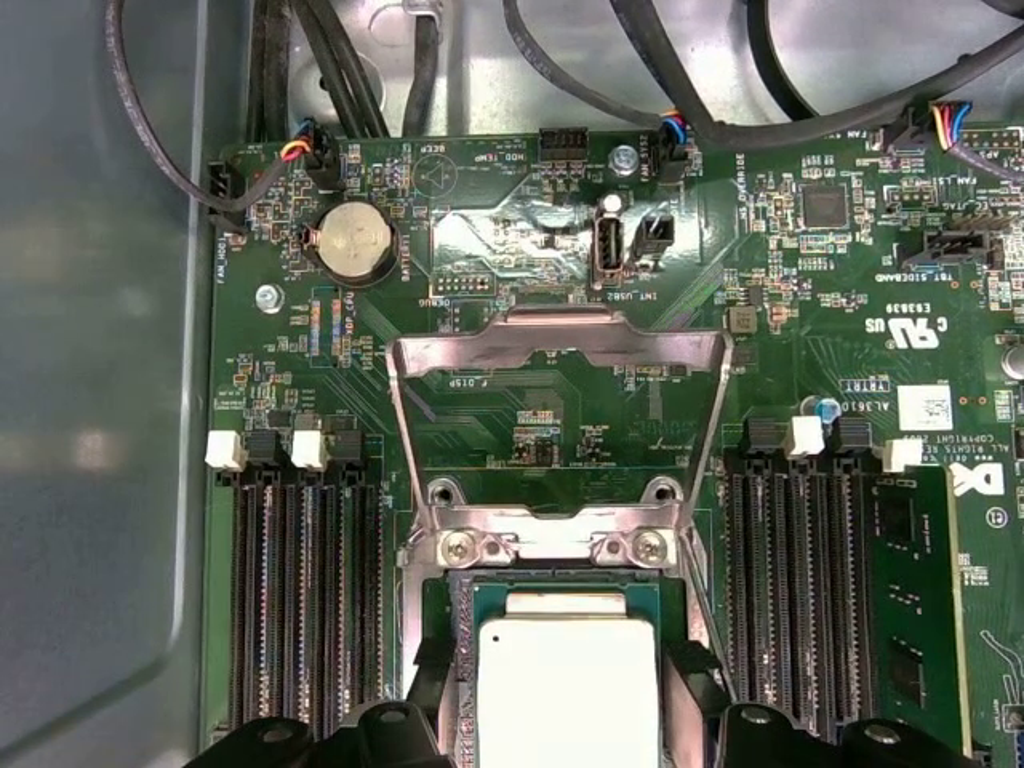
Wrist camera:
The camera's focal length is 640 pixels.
The z-distance from the camera to the chip at pixel (826, 212) is 0.164 meters.
The true width of the chip at pixel (826, 212) is 0.011 meters.
